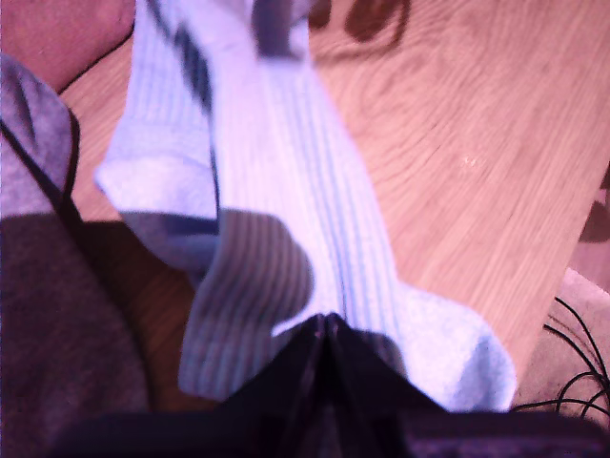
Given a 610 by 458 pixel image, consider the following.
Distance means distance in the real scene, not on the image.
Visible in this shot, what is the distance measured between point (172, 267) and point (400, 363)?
7.8cm

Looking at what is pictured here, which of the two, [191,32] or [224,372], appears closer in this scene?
[224,372]

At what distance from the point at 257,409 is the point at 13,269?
75mm

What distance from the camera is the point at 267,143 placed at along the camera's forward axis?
15.2 centimetres

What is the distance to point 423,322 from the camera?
0.14 m

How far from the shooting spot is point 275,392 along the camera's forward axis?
0.09 meters

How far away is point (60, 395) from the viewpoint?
11.5cm

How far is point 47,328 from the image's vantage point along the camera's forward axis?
115 mm

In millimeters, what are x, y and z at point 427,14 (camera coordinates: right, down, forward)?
(54, -103, 203)

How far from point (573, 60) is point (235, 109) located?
17.2 cm

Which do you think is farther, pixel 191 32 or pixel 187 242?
pixel 191 32

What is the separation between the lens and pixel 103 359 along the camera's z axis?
0.399ft

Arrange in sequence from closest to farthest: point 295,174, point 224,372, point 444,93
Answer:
point 224,372
point 295,174
point 444,93

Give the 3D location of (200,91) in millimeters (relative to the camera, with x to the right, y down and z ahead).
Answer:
(-39, -51, 153)

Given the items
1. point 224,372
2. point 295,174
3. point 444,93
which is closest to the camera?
point 224,372

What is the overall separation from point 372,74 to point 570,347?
107.0 centimetres

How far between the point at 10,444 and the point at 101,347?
3.0cm

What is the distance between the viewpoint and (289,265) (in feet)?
0.45

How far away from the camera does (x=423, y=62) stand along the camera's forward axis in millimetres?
192

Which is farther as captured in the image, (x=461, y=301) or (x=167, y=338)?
(x=461, y=301)

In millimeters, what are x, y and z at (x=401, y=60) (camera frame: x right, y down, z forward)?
(39, -76, 190)

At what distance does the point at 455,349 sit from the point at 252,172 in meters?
0.09

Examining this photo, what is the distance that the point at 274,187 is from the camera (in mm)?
147
